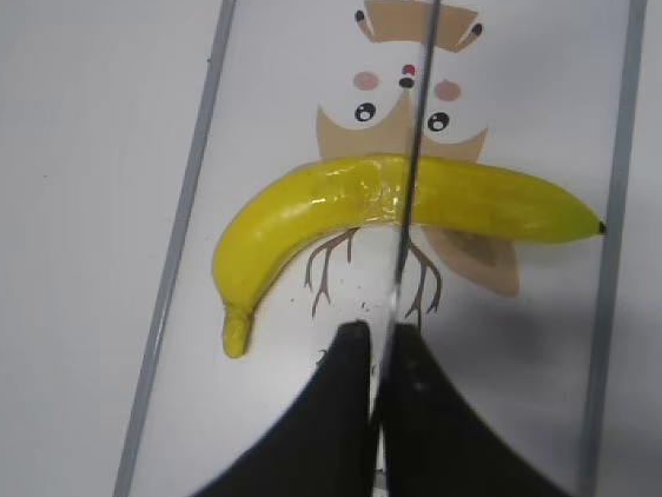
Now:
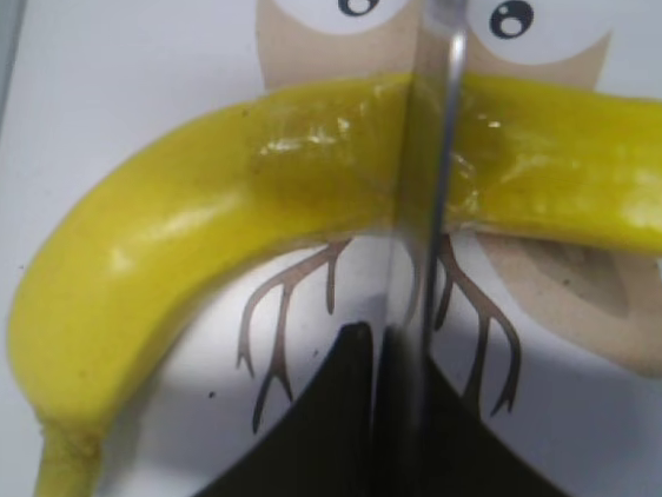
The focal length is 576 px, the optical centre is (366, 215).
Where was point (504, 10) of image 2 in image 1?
[435, 117]
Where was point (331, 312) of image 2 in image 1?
[349, 262]
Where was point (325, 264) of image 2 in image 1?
[346, 239]
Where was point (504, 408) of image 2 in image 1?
[433, 310]
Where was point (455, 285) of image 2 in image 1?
[409, 250]
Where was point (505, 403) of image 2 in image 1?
[433, 307]
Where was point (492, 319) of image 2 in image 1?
[428, 267]
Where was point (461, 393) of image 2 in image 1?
[411, 302]
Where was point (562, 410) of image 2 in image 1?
[462, 312]
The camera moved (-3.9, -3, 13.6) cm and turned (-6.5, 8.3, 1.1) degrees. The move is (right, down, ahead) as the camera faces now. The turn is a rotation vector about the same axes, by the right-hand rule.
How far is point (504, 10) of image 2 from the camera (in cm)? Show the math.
Same point in image 1: (435, 117)
Lens distortion: small
With the camera's turn undone = (435, 117) rotated by (6.5, -8.3, -1.1) degrees = (349, 48)
Shift in x = 349 - 504 = -155 px
Pixels from centre = 349 - 366 = -17 px
Depth = (focal length * move right - pixels from centre * move ahead) / shift = (576 * (-3.9) - (-17) * 13.6) / (-155) = (-2246.4 - (-231.2)) / (-155) = -2015.2 / (-155) = 13.0 cm
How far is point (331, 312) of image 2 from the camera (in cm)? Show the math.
Same point in image 1: (349, 262)
Lens distortion: small
With the camera's turn undone = (349, 262) rotated by (6.5, -8.3, -1.1) degrees = (265, 198)
Shift in y = 198 - 312 = -114 px
Pixels from centre = 198 - 215 = -17 px
Depth = (focal length * move down - pixels from centre * move ahead) / shift = (576 * (-3) - (-17) * 13.6) / (-114) = (-1728 - (-231.2)) / (-114) = -1496.8 / (-114) = 13.1 cm
